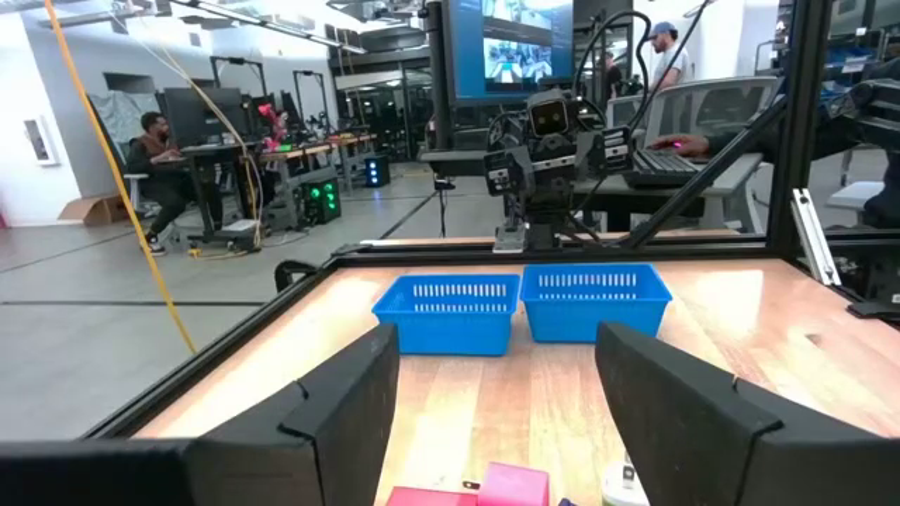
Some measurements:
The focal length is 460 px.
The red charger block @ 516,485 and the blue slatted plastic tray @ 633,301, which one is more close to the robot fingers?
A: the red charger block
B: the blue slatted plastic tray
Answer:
A
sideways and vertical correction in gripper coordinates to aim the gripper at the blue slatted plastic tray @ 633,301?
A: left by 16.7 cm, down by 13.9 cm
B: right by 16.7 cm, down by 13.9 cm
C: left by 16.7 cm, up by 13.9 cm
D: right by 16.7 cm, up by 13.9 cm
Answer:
B
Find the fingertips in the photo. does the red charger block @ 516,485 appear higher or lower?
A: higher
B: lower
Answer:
B
